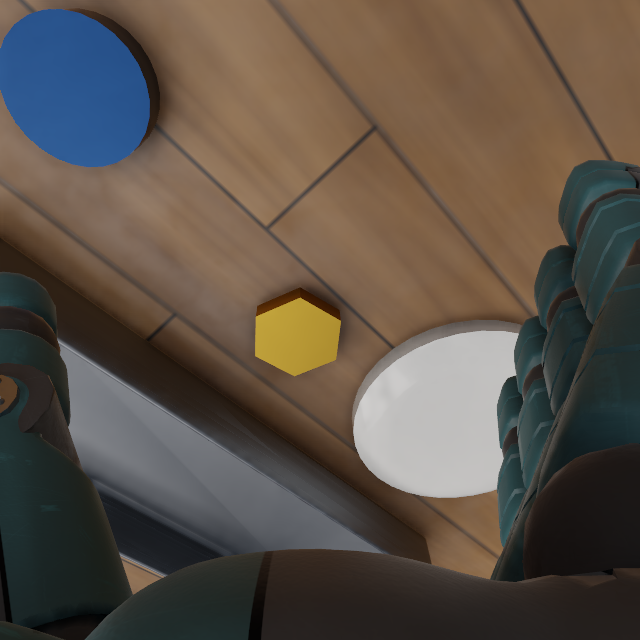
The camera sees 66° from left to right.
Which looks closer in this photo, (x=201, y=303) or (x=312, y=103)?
(x=312, y=103)

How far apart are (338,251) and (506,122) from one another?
0.402ft

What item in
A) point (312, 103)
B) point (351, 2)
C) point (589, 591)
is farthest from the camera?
point (312, 103)

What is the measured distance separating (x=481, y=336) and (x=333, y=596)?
331 mm

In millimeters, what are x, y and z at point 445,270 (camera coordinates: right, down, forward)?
(84, -33, 332)

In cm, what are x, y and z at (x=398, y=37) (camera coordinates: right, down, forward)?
(4.1, -14.6, 25.6)

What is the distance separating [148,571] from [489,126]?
0.514m

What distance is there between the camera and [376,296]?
1.118 ft

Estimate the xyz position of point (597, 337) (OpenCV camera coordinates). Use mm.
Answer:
(41, 3, 72)

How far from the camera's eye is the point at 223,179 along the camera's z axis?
0.962ft

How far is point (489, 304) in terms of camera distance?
348mm

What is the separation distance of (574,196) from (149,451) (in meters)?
0.370

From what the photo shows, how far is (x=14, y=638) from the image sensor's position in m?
0.049

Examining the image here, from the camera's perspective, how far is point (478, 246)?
323mm

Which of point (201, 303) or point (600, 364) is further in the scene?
point (201, 303)

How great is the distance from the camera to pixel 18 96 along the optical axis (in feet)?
0.805

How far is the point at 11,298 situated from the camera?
14.9cm

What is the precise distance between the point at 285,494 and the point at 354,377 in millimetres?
142

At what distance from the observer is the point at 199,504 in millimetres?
447

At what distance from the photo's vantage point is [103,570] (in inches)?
3.30

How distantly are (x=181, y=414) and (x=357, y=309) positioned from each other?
5.47 inches

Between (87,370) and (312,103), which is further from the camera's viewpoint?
(87,370)

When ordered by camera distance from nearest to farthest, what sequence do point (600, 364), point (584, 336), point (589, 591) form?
point (589, 591) → point (600, 364) → point (584, 336)
